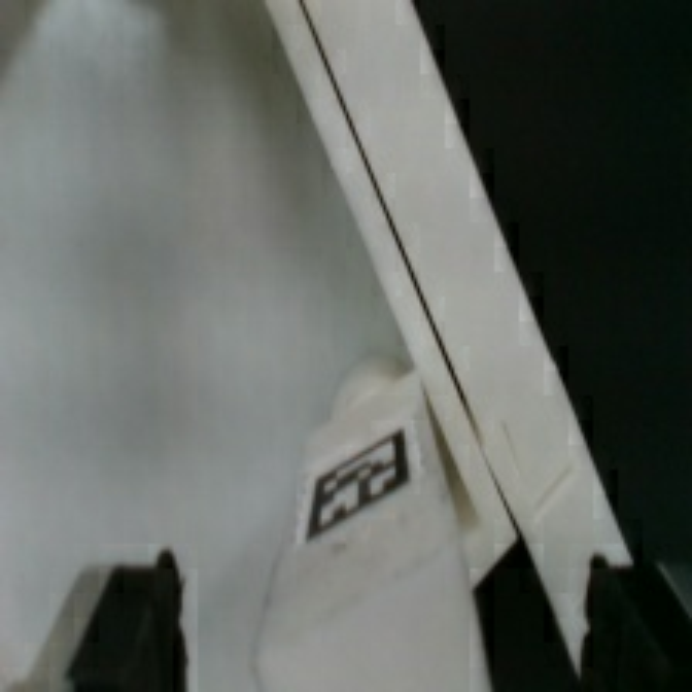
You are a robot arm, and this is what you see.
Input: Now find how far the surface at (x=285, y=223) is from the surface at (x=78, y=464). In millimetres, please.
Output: approx. 82 mm
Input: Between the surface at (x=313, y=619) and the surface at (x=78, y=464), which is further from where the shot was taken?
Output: the surface at (x=78, y=464)
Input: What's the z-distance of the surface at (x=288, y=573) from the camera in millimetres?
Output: approx. 80 mm
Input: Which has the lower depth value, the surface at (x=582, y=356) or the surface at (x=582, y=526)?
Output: the surface at (x=582, y=526)
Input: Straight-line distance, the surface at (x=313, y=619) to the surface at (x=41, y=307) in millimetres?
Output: approx. 131 mm
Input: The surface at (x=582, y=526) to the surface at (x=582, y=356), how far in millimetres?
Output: approx. 36 mm
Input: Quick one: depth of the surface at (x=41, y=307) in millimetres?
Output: approx. 155 mm
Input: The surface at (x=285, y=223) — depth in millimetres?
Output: approx. 148 mm
